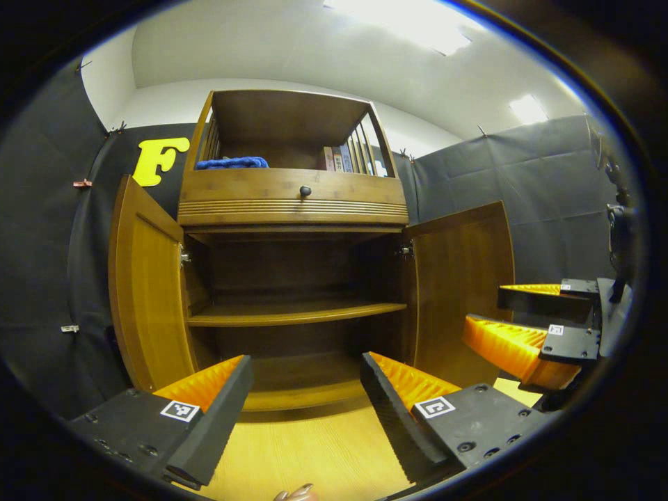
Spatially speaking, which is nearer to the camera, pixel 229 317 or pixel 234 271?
pixel 229 317

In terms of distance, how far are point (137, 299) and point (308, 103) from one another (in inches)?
34.10

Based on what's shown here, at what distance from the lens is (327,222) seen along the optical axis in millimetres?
495

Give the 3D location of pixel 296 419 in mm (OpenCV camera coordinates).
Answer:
(-81, 534, 442)

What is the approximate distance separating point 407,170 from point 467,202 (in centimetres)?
51.1

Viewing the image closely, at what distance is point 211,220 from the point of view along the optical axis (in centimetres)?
41.1

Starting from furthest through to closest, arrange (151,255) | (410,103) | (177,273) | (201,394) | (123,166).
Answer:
(410,103), (123,166), (177,273), (151,255), (201,394)

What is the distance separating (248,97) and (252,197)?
1.732ft

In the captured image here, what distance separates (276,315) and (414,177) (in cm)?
142.9

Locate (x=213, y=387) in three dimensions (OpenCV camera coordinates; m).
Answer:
(-0.058, 0.080, 0.080)

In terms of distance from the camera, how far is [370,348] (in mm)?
732

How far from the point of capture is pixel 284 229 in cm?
46.8

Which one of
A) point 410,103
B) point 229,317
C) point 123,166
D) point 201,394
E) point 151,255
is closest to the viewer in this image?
point 201,394

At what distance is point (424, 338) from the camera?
1.565 feet

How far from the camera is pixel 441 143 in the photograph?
2.141 metres

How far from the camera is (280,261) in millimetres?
802

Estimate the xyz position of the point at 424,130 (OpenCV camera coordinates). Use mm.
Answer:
(1093, -1541, 2071)

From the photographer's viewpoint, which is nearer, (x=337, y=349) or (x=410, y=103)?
(x=337, y=349)

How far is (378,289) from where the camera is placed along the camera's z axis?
2.284 ft

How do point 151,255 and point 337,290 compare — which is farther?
point 337,290

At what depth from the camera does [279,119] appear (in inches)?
29.07

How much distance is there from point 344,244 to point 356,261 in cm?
9.0

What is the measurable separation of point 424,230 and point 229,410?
0.517m
